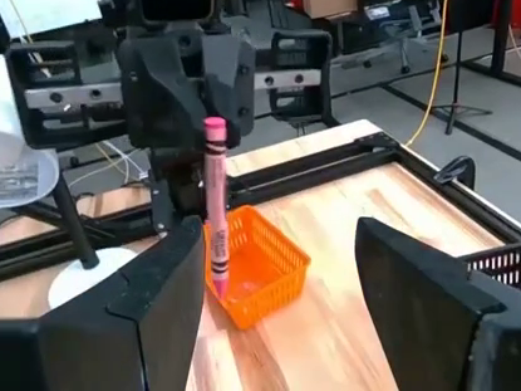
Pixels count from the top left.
Q1. Tell me how much farther the gripper must advance to line up with the pink crayon.
A1. 7.8 cm

Q2. how far to strafe and how far to raise or lower to aim at the pink crayon
A2. left 2.6 cm, up 1.0 cm

